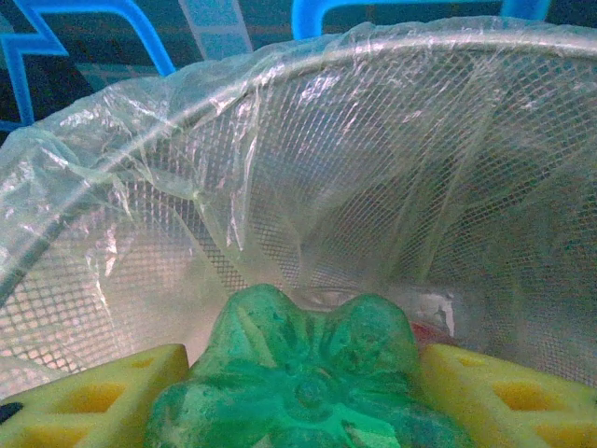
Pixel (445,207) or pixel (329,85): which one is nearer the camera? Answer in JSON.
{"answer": "pixel (329,85)"}

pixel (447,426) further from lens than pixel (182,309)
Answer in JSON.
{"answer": false}

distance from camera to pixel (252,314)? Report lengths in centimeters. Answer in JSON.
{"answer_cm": 8.1}

